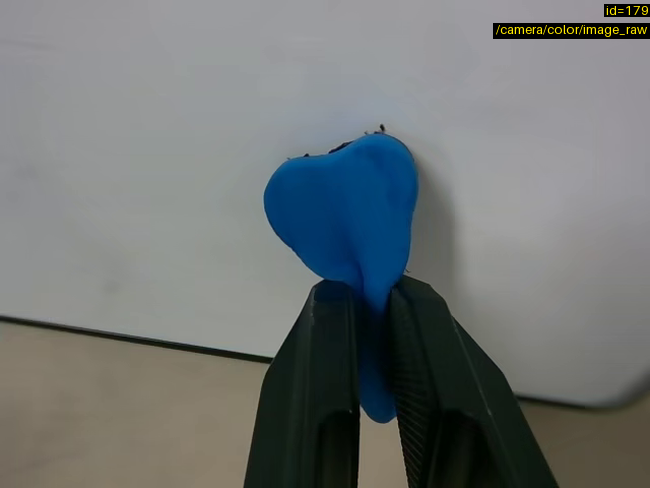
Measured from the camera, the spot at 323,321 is 0.074 meters away.
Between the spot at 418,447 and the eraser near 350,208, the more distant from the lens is the eraser near 350,208.
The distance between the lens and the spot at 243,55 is 0.091 meters.
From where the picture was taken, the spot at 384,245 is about 0.087 meters away.
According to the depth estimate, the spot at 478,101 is 0.088 meters from the camera.
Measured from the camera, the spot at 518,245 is 0.103 meters away.
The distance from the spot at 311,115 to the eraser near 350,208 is 0.027 meters.
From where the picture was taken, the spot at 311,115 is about 0.097 meters away.
